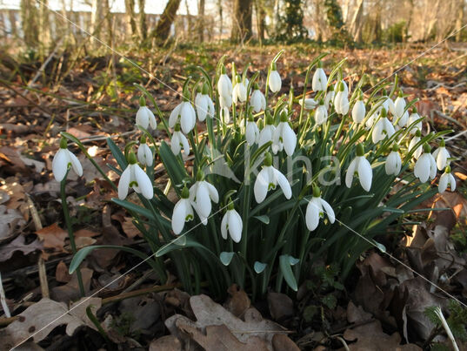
The camera is separated from the white petal seen at (261, 185) by 28.2 centimetres.
The image puts the green leaf seen at (288, 270) at a depth of 30.7 centimetres.
The camera's distance to the drooping flower head seen at (270, 180) comes out to 28.4 centimetres.
Between the snowdrop flower seen at (203, 197) and the green flower stem seen at (70, 230), the more distant from the lens is the green flower stem.
